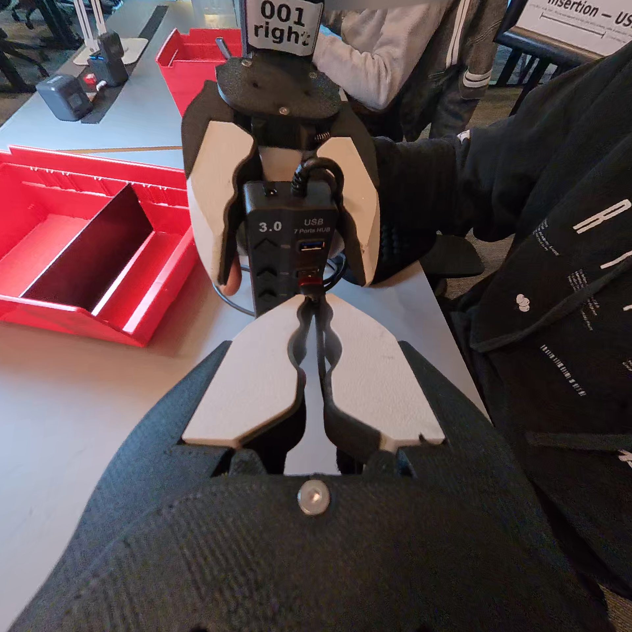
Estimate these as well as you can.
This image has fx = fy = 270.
As seen in the photo, which lies farther from the camera: point 98,129 or point 226,109? point 98,129
As seen in the photo, which lies farther from the camera: point 245,611 or point 309,24? point 309,24
As seen in the photo, which lies farther from the camera: point 287,57 or point 231,144? point 287,57
